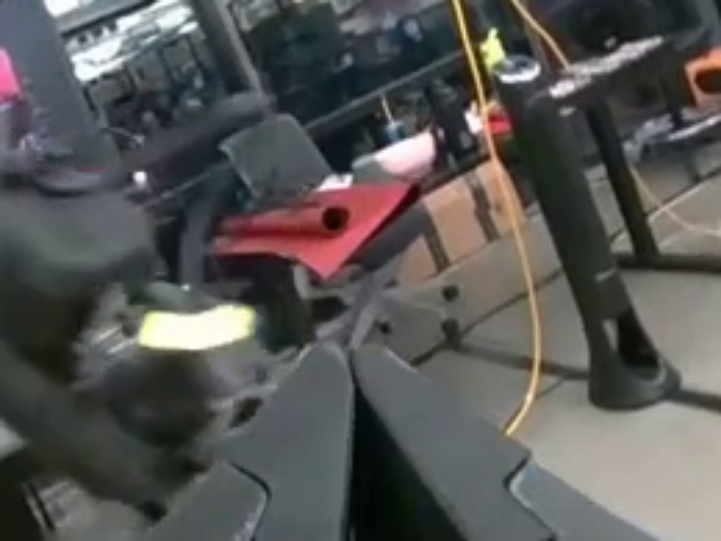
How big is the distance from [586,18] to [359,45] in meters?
1.000

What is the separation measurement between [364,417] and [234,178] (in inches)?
138.06

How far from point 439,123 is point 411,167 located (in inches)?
11.13

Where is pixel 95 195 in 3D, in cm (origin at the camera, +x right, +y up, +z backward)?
(-11.7, 3.3, -38.8)

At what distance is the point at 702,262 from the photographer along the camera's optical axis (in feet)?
10.633

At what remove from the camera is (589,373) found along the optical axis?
8.789ft

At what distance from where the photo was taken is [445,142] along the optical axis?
2822 mm

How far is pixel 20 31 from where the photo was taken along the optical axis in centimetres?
106.7

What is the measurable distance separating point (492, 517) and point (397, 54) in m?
4.087

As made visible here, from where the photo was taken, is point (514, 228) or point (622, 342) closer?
point (622, 342)

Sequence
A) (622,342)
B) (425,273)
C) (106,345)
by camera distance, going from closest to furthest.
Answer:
(106,345), (622,342), (425,273)

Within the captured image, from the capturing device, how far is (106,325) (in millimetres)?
383

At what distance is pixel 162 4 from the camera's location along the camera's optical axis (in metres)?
3.545

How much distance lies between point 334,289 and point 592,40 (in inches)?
63.48

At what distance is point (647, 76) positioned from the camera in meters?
3.053

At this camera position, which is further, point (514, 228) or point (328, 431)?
point (514, 228)

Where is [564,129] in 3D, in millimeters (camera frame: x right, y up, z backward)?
(549, 390, -2506)

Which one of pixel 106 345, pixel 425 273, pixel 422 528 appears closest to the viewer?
pixel 422 528

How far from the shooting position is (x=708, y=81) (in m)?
4.705

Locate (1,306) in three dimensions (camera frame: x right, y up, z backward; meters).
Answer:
(-0.155, -0.015, -0.375)

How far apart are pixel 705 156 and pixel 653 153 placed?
237 mm

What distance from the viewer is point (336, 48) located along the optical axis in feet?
12.757

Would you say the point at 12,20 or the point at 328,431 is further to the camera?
the point at 12,20
